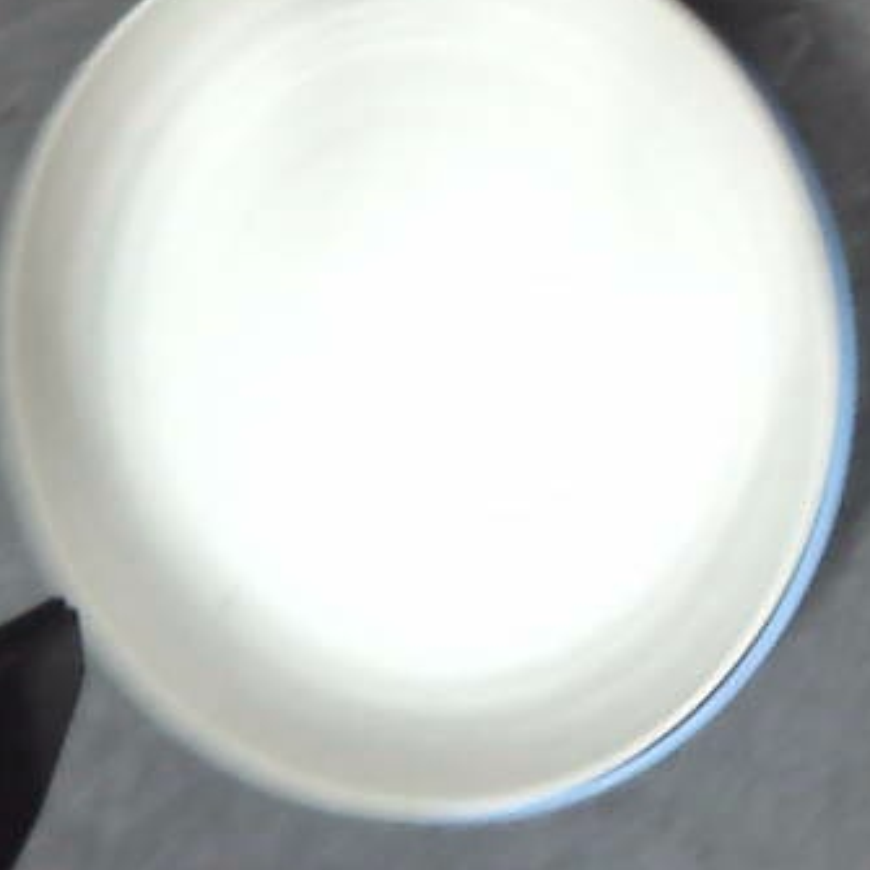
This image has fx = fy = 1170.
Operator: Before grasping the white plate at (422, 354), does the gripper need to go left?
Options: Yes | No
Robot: Yes
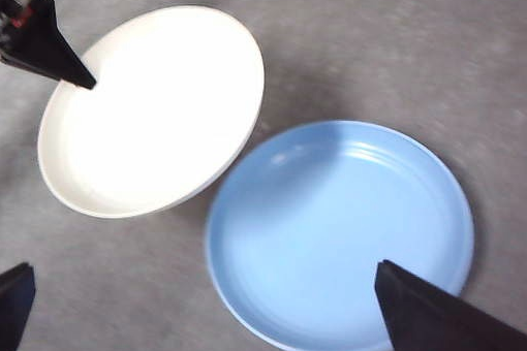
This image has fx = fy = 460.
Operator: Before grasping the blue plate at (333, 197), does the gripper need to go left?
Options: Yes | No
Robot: No
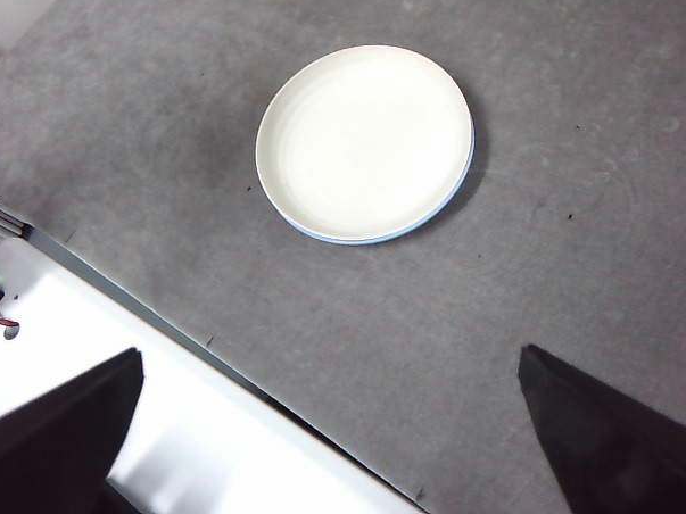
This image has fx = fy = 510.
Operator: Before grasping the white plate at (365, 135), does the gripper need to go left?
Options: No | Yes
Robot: No
